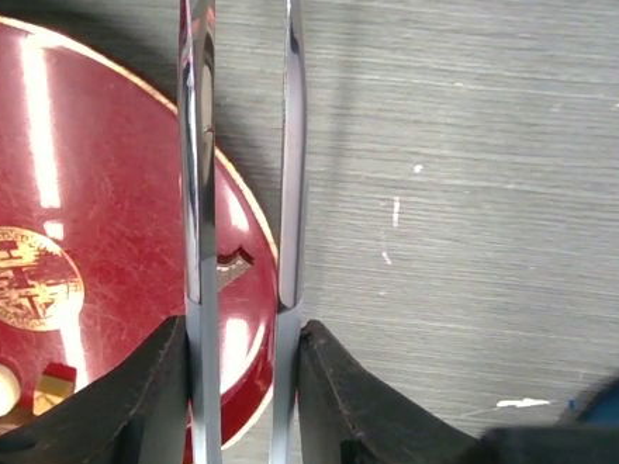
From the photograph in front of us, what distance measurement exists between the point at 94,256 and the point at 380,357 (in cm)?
17.0

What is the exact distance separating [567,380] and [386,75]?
0.679 ft

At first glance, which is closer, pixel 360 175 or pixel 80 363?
pixel 360 175

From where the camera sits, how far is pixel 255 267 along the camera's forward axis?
1.038 feet

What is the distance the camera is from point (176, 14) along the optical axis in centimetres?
25.8

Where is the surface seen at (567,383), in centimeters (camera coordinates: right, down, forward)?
(14.5, 8.6, 35.6)

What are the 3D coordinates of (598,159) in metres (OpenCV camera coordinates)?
(0.129, -0.032, 0.286)

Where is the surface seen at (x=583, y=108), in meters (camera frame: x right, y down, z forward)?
(0.117, -0.053, 0.275)

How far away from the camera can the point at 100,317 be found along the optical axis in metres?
0.340

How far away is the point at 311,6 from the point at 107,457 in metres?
0.226

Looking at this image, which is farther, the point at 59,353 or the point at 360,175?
the point at 59,353

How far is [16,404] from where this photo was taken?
1.221 feet

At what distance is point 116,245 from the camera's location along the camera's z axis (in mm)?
315

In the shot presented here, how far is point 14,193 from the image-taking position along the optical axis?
300 millimetres

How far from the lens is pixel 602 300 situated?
325 mm

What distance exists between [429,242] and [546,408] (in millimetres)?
137

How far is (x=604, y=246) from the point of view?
1.016 ft

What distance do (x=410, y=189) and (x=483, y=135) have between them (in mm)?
40

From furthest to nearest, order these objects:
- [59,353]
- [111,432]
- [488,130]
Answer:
1. [59,353]
2. [488,130]
3. [111,432]

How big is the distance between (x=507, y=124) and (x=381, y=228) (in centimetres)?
7.4

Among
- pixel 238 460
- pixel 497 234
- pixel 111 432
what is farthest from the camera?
pixel 238 460

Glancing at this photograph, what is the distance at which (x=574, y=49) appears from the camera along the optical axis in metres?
0.262
